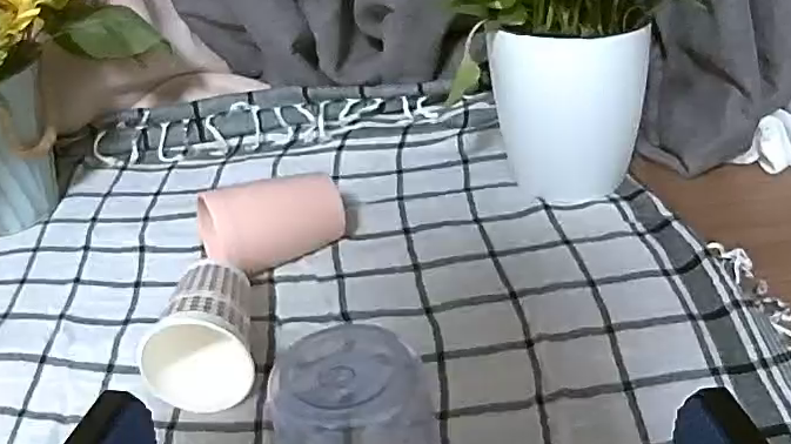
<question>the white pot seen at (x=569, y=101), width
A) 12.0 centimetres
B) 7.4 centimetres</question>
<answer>A</answer>
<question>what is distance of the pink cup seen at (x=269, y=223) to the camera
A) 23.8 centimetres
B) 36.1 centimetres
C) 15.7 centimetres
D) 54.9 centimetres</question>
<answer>D</answer>
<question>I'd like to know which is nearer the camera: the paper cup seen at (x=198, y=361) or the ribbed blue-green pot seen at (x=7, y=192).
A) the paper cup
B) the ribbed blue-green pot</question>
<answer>A</answer>
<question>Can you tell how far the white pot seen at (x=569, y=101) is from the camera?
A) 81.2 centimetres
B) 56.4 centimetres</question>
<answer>B</answer>
